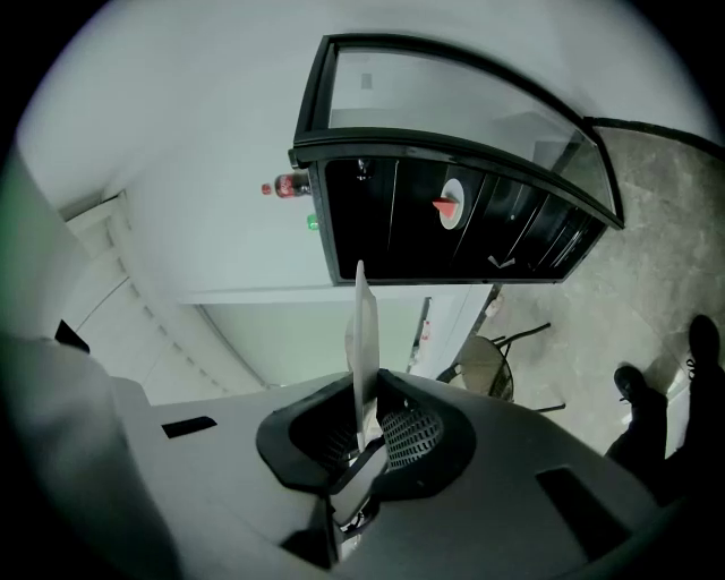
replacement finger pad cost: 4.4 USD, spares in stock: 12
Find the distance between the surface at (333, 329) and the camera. 136.0 cm
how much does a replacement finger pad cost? A replacement finger pad costs 4.4 USD.
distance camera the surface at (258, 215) 69.0 cm
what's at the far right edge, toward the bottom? A person's legs and dark shoes
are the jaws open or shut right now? Looks closed
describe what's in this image A fisheye wrist-camera view shows a gripper in front of an open black glass-door cabinet like a small fridge, with bottles beside it, a chair and someone's legs on the right.
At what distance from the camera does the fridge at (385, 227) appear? 44.9 cm
